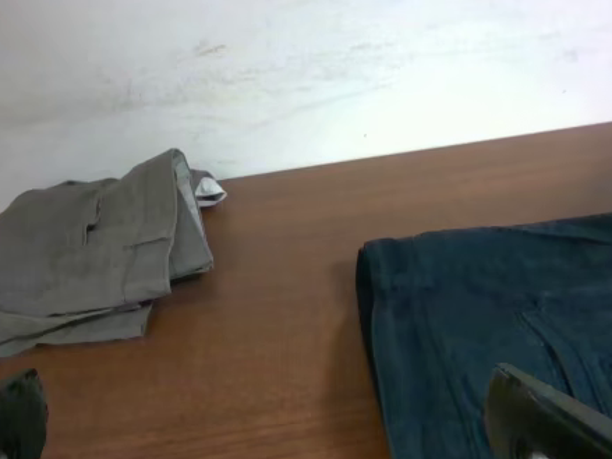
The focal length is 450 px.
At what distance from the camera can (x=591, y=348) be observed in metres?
0.291

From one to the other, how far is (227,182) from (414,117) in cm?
26.4

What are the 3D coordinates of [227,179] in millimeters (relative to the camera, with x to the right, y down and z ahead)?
(-109, -70, 623)

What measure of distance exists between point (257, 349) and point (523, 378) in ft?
0.892

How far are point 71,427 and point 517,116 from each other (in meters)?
0.629

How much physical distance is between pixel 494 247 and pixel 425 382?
14.9cm

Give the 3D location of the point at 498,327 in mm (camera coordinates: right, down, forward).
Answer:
(125, 64, 306)

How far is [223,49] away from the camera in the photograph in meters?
0.544

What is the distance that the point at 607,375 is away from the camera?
277mm

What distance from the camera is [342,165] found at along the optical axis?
0.618m

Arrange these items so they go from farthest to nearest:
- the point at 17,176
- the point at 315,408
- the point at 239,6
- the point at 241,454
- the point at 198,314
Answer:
the point at 17,176 → the point at 239,6 → the point at 198,314 → the point at 315,408 → the point at 241,454

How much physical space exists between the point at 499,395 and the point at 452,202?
429 mm

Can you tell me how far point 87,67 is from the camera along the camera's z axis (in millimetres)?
532

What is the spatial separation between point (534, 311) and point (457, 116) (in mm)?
374

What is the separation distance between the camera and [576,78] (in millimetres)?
619

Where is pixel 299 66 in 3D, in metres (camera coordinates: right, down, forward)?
(-0.010, -0.203, 0.564)

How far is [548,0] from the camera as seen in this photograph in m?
0.565

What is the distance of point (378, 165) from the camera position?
1.984ft

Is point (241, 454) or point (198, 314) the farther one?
point (198, 314)

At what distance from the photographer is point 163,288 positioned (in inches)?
13.80

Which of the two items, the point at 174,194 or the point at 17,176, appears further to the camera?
the point at 17,176

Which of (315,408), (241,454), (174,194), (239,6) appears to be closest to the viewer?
(241,454)
